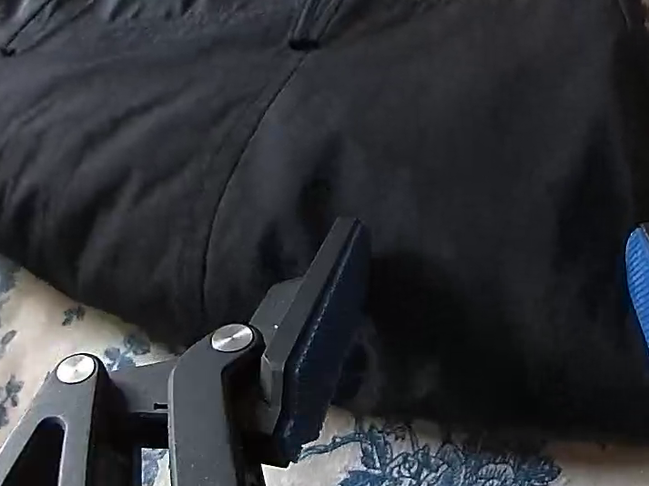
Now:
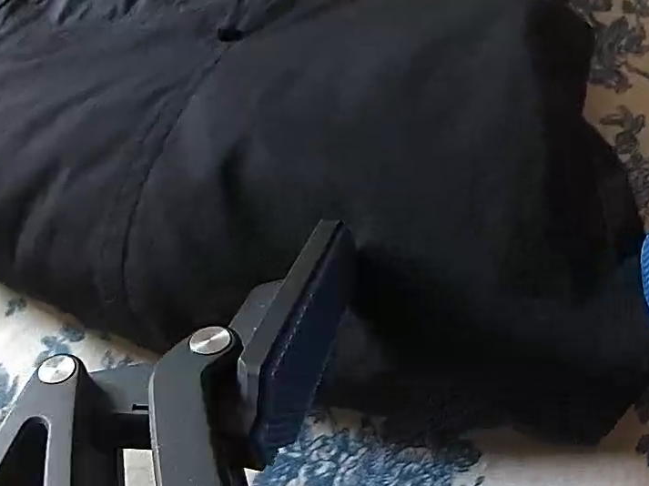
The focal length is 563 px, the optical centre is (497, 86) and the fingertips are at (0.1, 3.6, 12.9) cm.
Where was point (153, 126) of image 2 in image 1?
[225, 140]
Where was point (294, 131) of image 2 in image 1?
[381, 155]
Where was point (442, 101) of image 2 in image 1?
[518, 117]
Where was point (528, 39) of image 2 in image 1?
[600, 55]
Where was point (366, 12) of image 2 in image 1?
[439, 25]
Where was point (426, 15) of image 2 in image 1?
[500, 30]
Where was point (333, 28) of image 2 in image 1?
[408, 42]
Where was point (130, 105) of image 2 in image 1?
[199, 117]
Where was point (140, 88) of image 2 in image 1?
[209, 100]
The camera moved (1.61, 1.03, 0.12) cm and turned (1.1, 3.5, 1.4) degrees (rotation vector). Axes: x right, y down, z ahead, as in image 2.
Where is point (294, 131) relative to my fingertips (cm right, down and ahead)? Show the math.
In image 1: (381, 155)
Lens distortion: too large to triangulate
Estimated depth ~ 14.6 cm
Right of the camera ~ -5.5 cm
Down from the camera ~ 1.2 cm
Offset = (right, down, depth) - fingertips = (-5.5, 1.2, 14.6) - (0.1, 3.6, 12.9) = (-5.6, -2.4, 1.7) cm
Between the fingers? no
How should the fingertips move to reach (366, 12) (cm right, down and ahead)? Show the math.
In image 1: (439, 25)
Lens distortion: too large to triangulate
Estimated depth ~ 19.2 cm
Right of the camera ~ -4.6 cm
Down from the camera ~ -2.6 cm
Offset = (right, down, depth) - fingertips = (-4.6, -2.6, 19.2) - (0.1, 3.6, 12.9) = (-4.7, -6.2, 6.3) cm
Between the fingers? no
